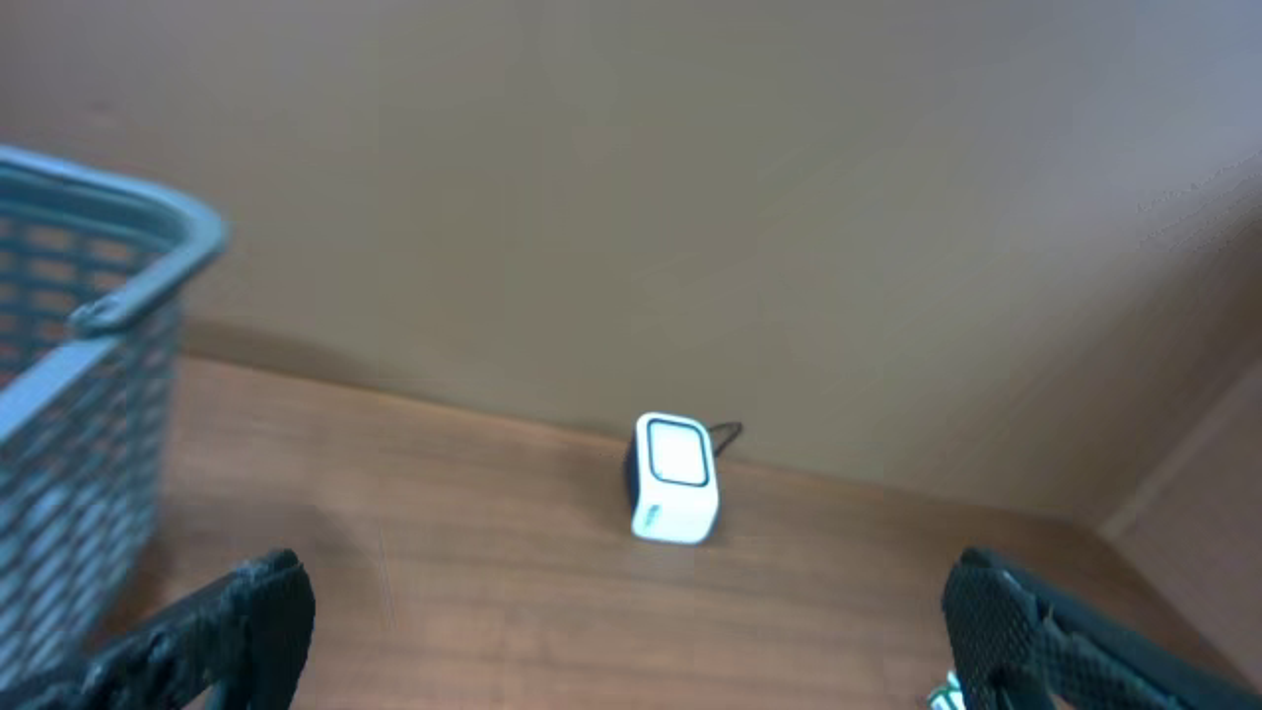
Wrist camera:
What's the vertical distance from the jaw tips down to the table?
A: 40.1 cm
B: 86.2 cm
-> A
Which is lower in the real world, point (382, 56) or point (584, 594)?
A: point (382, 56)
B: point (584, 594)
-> B
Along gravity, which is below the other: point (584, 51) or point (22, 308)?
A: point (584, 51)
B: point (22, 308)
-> B
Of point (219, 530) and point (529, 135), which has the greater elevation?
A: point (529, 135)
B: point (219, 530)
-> A
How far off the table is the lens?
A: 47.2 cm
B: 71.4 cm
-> A
